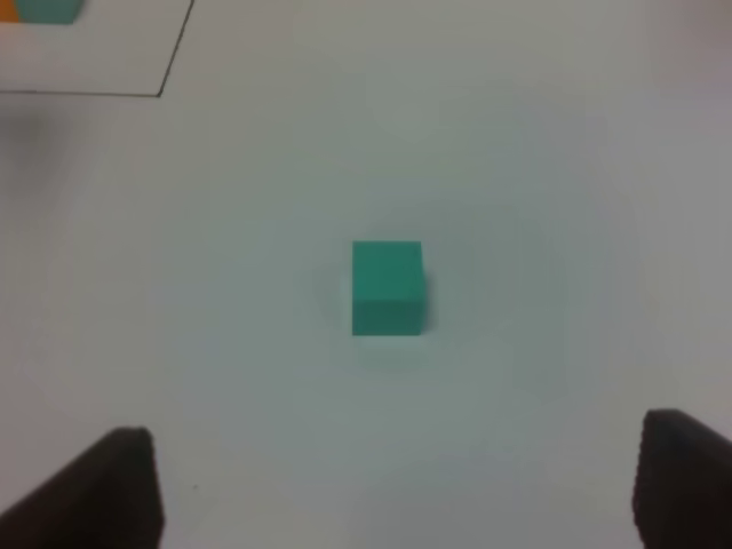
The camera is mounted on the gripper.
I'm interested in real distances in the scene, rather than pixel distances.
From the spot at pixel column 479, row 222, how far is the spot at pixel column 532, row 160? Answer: Looks like 75 millimetres.
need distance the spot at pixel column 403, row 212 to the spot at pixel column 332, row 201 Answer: Close to 48 millimetres.
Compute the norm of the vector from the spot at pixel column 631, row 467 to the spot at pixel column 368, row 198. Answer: 231 millimetres
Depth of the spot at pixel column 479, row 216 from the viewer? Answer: Maybe 467 millimetres.
